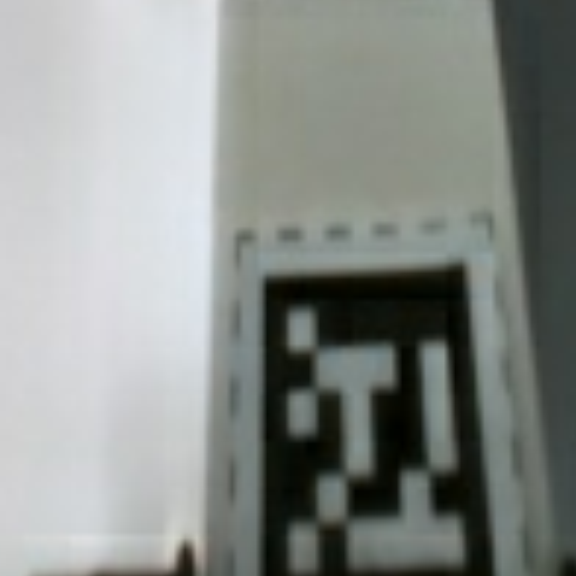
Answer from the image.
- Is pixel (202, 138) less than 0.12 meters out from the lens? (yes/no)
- No
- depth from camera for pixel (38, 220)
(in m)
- About 0.238 meters
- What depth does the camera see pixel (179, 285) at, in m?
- About 0.245 meters
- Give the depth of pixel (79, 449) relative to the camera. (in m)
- About 0.255 meters
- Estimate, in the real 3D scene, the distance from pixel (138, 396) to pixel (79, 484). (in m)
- About 0.022 meters
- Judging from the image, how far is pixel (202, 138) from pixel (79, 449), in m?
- About 0.060 meters
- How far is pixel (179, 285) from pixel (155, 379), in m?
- About 0.017 meters
